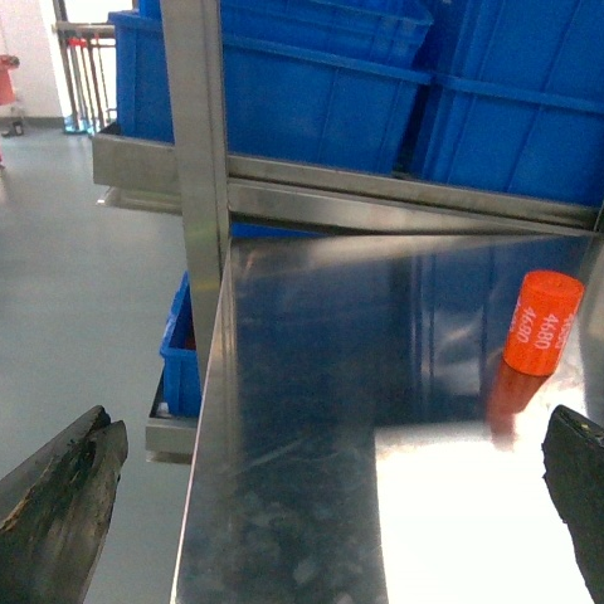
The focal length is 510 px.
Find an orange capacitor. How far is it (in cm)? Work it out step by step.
Pixel: (551, 295)
Edges: (524, 373), (558, 271)
Apparent size = sqrt((558 - 524)^2 + (373 - 271)^2) = 108 px
Real size: about 9.2 cm
Depth = focal length * real size / apparent size = 510 * 9.2 / 108 = 43.4 cm
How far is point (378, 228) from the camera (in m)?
0.74
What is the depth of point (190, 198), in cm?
68.8
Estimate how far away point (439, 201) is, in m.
0.76
